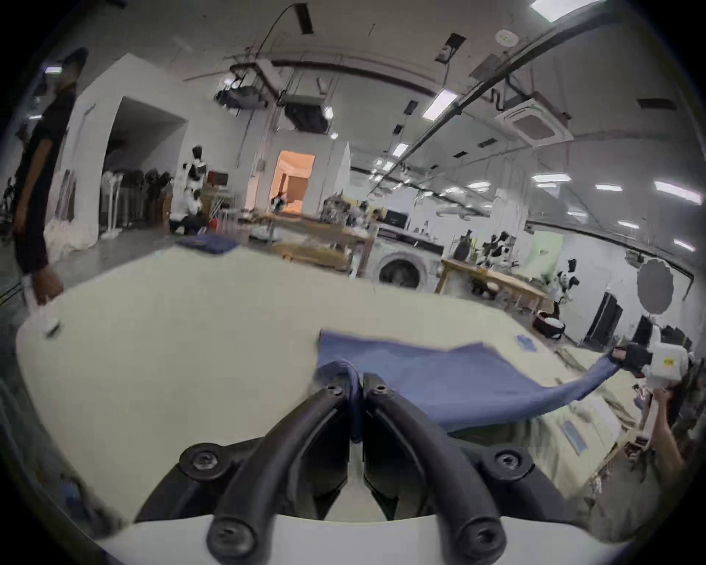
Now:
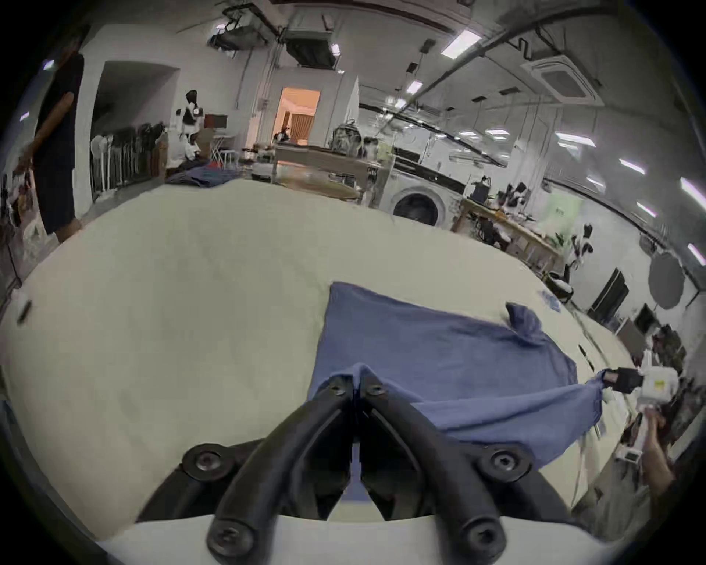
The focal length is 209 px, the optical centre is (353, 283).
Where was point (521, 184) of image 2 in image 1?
[503, 233]
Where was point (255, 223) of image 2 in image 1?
[257, 293]
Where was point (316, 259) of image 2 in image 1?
[305, 325]
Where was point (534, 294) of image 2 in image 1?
[510, 339]
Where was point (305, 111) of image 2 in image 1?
[300, 174]
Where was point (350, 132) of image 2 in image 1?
[339, 204]
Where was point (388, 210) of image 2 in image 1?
[373, 276]
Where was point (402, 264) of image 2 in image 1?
[377, 327]
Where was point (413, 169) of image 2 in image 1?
[395, 237]
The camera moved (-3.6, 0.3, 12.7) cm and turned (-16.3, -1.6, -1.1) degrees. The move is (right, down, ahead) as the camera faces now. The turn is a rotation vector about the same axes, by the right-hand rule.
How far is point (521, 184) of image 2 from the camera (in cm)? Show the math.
Match in image 1: (503, 233)
Lens distortion: too large to triangulate
Depth by eye ≈ 314.1 cm
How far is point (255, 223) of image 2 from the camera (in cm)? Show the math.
Match in image 1: (257, 293)
Lens distortion: too large to triangulate
Depth by eye ≈ 49.7 cm
